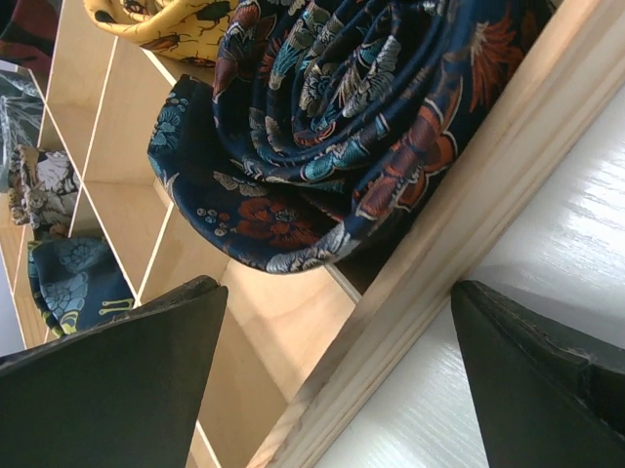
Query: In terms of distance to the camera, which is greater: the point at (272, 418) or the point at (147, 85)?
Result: The point at (147, 85)
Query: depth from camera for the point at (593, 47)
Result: 88 mm
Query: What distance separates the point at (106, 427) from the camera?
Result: 78 mm
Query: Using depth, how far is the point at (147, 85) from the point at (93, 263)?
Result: 108 mm
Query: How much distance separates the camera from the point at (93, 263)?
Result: 255 mm
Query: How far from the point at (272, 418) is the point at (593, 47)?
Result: 183 mm
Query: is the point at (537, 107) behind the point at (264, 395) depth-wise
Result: No
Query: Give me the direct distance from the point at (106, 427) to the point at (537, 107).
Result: 110 mm
